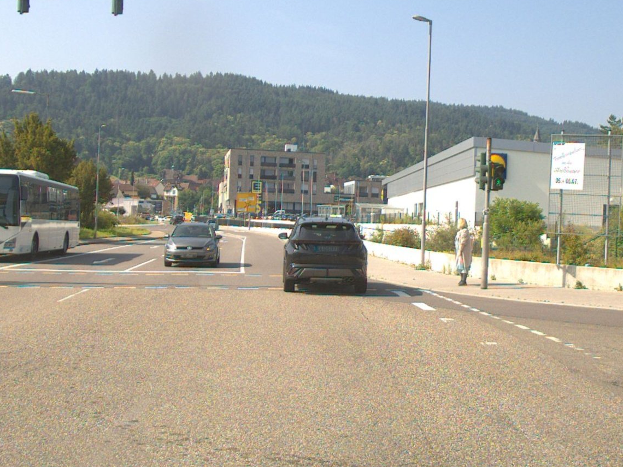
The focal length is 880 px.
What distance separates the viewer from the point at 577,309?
644 inches

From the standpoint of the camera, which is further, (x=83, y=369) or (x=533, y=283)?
(x=533, y=283)

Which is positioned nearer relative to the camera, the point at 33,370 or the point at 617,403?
the point at 617,403

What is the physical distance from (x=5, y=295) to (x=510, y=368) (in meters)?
11.6

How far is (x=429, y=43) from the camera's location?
29.4 m

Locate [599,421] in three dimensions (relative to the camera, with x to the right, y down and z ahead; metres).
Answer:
(2.35, 1.46, 7.15)

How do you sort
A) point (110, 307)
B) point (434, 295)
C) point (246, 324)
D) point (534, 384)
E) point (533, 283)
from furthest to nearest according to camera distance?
point (533, 283), point (434, 295), point (110, 307), point (246, 324), point (534, 384)

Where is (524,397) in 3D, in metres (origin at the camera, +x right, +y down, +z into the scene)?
(1.97, 1.44, 8.11)

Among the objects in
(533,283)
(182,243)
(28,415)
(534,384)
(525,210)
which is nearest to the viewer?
(28,415)

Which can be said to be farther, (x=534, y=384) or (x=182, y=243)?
(x=182, y=243)

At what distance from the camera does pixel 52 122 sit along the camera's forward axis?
60119 mm

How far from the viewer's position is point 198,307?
52.5ft

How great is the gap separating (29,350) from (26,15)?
1274 cm

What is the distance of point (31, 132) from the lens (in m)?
58.8

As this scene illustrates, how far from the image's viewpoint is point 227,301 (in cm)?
1731

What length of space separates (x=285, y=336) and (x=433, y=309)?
503 cm

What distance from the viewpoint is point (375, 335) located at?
12358 millimetres

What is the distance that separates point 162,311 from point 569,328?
6.76 metres

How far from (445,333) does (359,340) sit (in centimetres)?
165

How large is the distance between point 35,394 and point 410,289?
47.3 ft

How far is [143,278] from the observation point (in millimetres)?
23878

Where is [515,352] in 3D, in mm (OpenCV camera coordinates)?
(2521, 1403, 10841)

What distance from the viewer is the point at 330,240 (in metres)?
18.8
